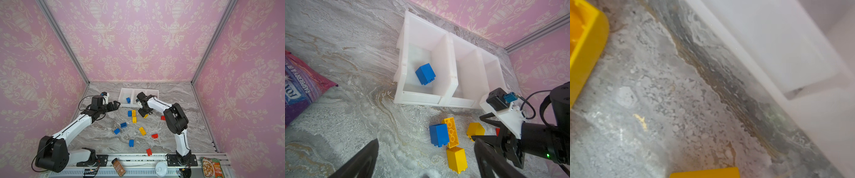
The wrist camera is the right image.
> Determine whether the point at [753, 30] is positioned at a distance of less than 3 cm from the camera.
no
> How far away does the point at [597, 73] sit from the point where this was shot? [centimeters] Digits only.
10.3
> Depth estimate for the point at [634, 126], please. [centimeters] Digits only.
10.9
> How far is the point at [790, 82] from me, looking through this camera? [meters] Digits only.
0.069
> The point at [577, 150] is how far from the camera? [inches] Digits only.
4.4
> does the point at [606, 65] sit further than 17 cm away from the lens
no
